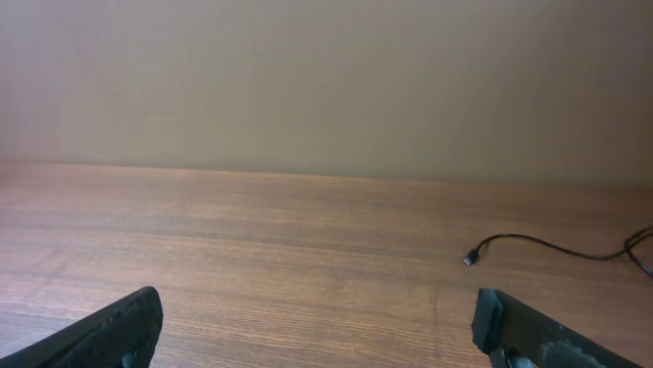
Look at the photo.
how far forward must the claw go to be level with the small plug
(in inches)
Answer:
10.3 in
I need to line up with the small plug. How far sideways (inches)?
Answer:
Right 7.2 in
